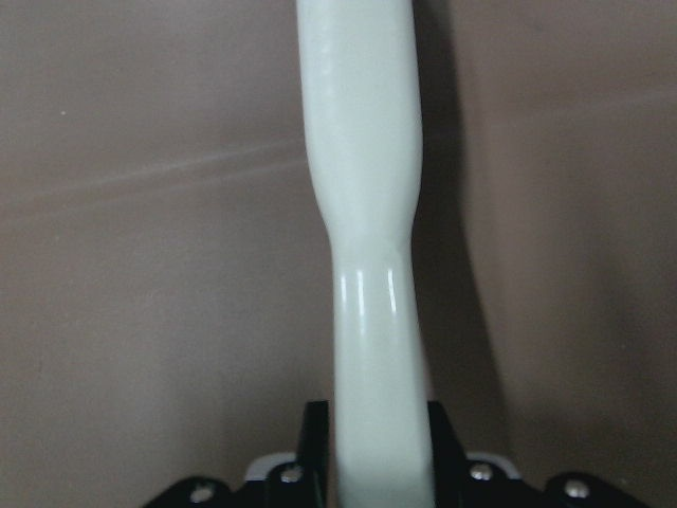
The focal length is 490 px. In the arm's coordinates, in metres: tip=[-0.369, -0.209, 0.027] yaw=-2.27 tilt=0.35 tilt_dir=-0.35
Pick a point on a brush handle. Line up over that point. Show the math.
Brush handle: pixel (358, 48)
Spot straight below the gripper: (379, 432)
Error right in the picture ≈ -0.002 m
Error up in the picture ≈ 0.122 m
Picture right, in the arm's axes = (cos(yaw), sin(yaw)) = (cos(-2.27), sin(-2.27)) = (-0.644, -0.765)
Picture up, in the arm's axes = (-sin(yaw), cos(yaw)) = (0.765, -0.644)
Move = error right × picture right + error up × picture up = -0.002 × (-0.644, -0.765) + 0.122 × (0.765, -0.644) = (0.095, -0.077) m
Goal = tip + move = (-0.369, -0.209) + (0.095, -0.077) = (-0.274, -0.286) m
Distance to move = √(0.095² + (-0.077)²) = 0.122 m
Lined up before moving (within 0.02 m)? 0.122 ≥ 0.02, so no
